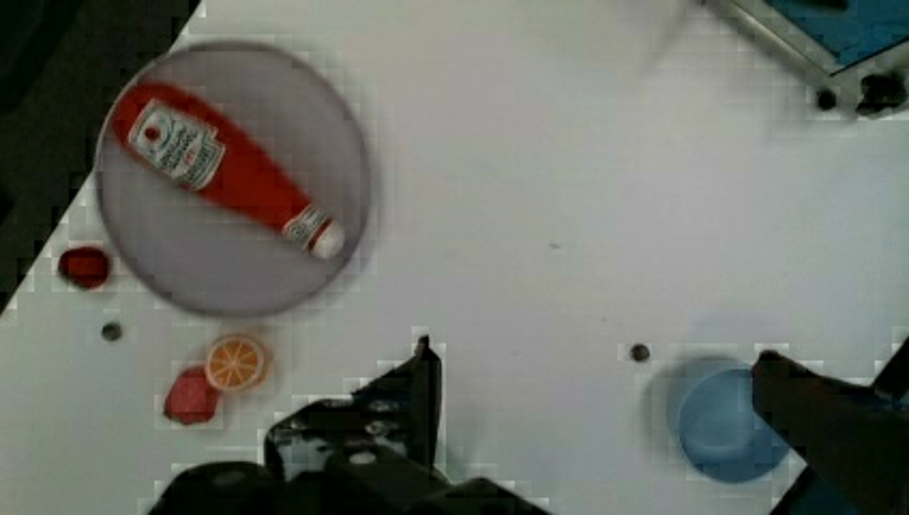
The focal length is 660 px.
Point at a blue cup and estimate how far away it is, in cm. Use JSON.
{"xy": [721, 428], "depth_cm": 59.0}
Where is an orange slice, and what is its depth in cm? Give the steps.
Pixel: (236, 361)
Endpoints: (235, 337), (235, 389)
Span in pixels = 389 - 337 = 52 px
True span: about 4.2 cm
Distance = focal length * true span / span in pixels = 660 * 4.2 / 52 = 53.3 cm
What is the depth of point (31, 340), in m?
0.581
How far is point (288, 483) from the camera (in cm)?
10.3
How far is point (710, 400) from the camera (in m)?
0.591
